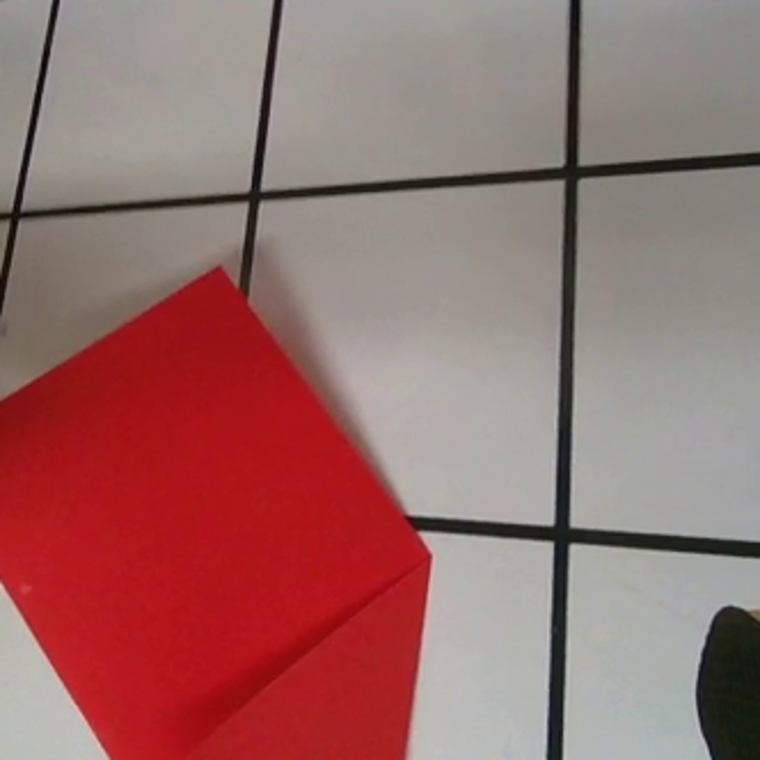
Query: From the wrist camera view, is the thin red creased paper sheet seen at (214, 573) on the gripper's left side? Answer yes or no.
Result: yes
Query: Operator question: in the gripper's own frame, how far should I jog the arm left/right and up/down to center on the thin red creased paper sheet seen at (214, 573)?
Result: left by 2.2 cm, down by 9.4 cm
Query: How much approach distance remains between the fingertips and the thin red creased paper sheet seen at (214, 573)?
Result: 12.0 cm
